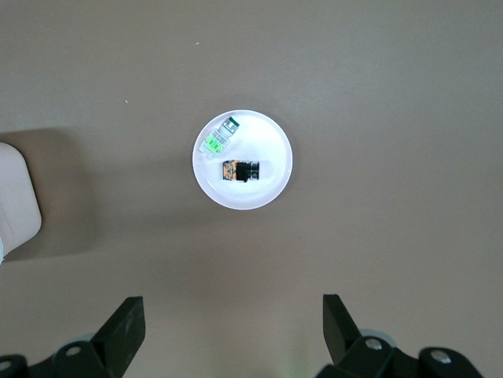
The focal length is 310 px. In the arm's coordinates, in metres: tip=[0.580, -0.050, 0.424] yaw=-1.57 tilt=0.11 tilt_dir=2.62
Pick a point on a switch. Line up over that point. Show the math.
Switch: pixel (241, 169)
Going straight down, the gripper lands at: (257, 177)
Gap right in the picture: about -0.027 m
Gap up in the picture: about 0.014 m
Picture right, in the arm's axes = (cos(yaw), sin(yaw)) = (cos(-1.57), sin(-1.57)) = (0.001, -1.000)
Picture up, in the arm's axes = (-sin(yaw), cos(yaw)) = (1.000, 0.001)
Move = gap right * picture right + gap up * picture up = -0.027 * (0.001, -1.000) + 0.014 * (1.000, 0.001) = (0.014, 0.027) m
Target = tip + move = (0.580, -0.050) + (0.014, 0.027) = (0.594, -0.023) m
Distance to move = sqrt(0.014^2 + 0.027^2) = 0.030 m
Lined up already (within 0.02 m)? 0.030 >= 0.02, so no
